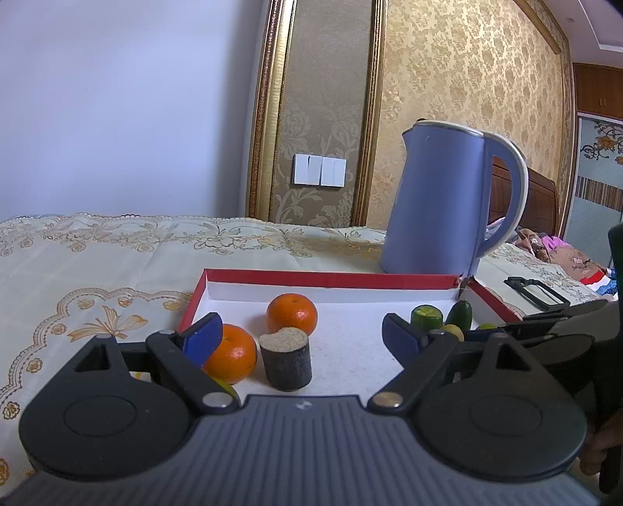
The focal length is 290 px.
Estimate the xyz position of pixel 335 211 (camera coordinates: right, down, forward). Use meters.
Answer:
(0.106, -0.114, 0.947)

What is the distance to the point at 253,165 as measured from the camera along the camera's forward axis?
78.3 centimetres

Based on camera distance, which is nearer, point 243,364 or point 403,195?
point 243,364

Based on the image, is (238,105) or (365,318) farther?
(238,105)

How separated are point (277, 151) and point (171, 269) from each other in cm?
55.9

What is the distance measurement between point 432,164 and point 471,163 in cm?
5.7

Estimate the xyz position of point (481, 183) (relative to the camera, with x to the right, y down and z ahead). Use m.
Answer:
(0.246, -0.087, 0.338)

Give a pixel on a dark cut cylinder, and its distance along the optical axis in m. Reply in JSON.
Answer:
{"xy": [286, 362], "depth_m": 0.184}

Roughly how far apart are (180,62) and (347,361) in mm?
885

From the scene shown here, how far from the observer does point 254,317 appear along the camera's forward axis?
27.6 centimetres

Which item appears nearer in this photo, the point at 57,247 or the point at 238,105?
the point at 57,247

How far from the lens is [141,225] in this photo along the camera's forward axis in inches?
19.48

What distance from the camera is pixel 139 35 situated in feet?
1.948

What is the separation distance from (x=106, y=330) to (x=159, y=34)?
2.830 feet

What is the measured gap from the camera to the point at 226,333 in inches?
7.48

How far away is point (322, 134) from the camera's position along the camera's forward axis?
2.763 ft

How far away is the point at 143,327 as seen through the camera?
23.1 cm

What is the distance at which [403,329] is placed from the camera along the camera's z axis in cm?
11.7
